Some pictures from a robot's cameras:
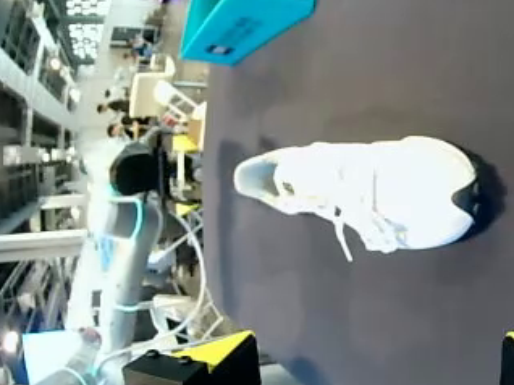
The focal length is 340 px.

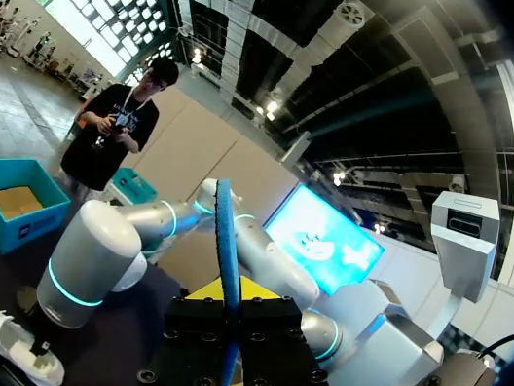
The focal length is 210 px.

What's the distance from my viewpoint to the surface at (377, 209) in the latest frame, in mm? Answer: 6347 millimeters
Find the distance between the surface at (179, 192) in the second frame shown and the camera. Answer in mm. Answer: 2111 millimeters
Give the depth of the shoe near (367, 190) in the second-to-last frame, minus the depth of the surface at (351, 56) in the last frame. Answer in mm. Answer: -2969 millimeters
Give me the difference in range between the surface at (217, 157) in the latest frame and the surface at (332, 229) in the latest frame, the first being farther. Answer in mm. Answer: 383 millimeters
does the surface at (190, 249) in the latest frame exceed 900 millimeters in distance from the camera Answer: yes
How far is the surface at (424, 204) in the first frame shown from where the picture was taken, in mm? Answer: 236 millimeters
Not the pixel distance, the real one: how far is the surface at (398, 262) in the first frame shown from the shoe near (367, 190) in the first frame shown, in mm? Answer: 119 millimeters
